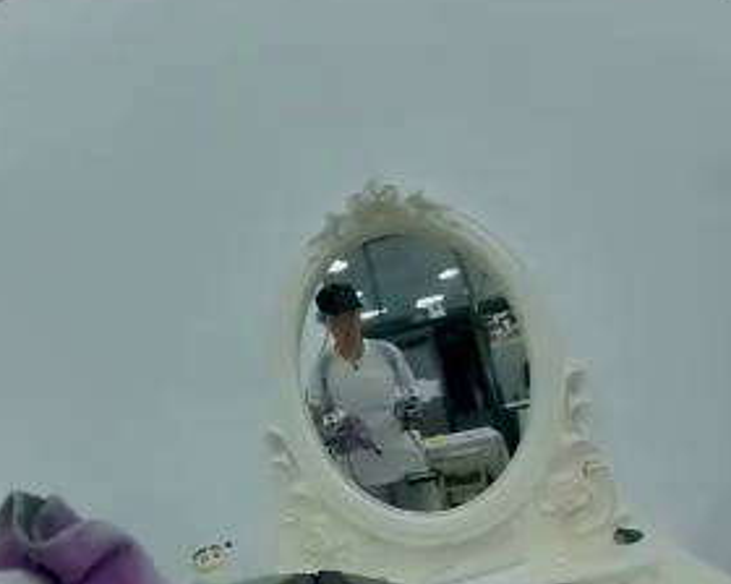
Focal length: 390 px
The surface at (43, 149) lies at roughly 41.5in from the camera.
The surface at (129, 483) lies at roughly 27.9in from the camera.
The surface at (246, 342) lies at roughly 30.3in from the camera.
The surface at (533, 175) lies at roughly 31.2in from the camera.
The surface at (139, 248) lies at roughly 34.2in from the camera.
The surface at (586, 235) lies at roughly 29.4in from the camera.
